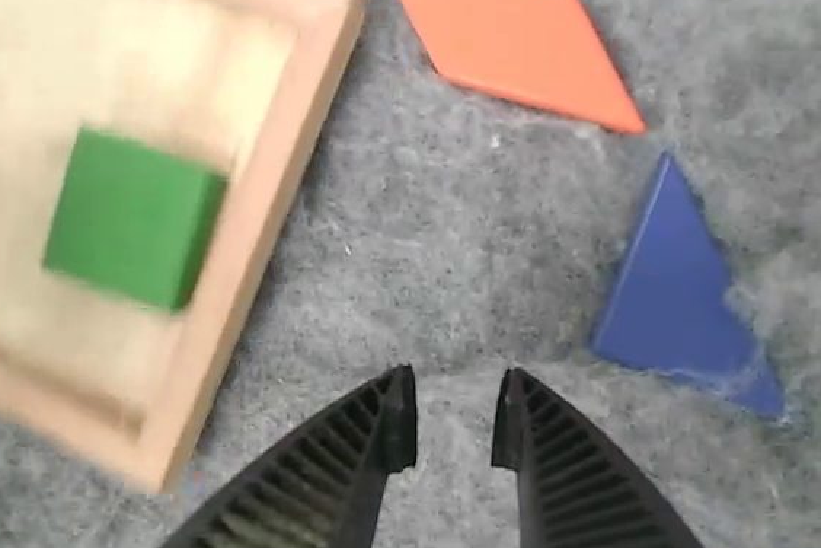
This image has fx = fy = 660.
Looking from the camera, should the label 'the green square is on the right of the orange parallelogram' be rejected?
(a) yes
(b) no
Answer: a
In a mirrored copy of this image, which would be further right, the orange parallelogram or the green square?
(a) the green square
(b) the orange parallelogram
Answer: a
Suppose the image is mirrored across its vertical midline. Is the blue triangle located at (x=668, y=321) then right or left of centre?
(a) right
(b) left
Answer: b
Suppose the image is a map with north at the top. Is the orange parallelogram north of the blue triangle?
(a) no
(b) yes
Answer: b
